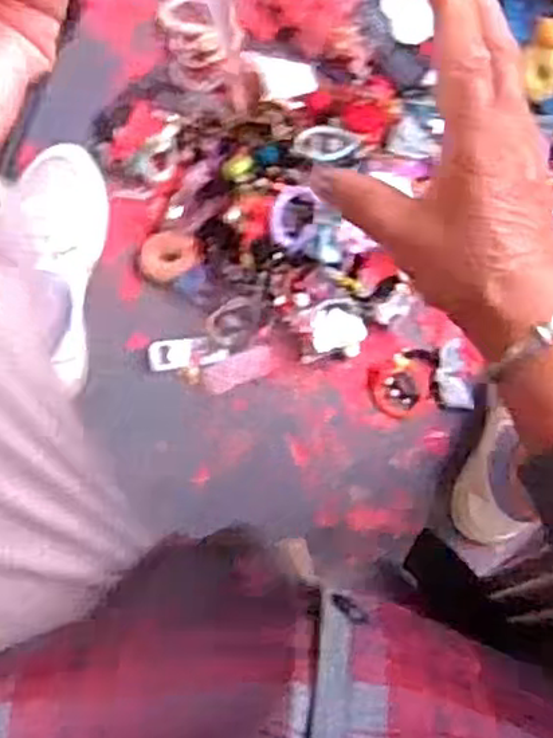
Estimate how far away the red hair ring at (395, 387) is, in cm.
86.1
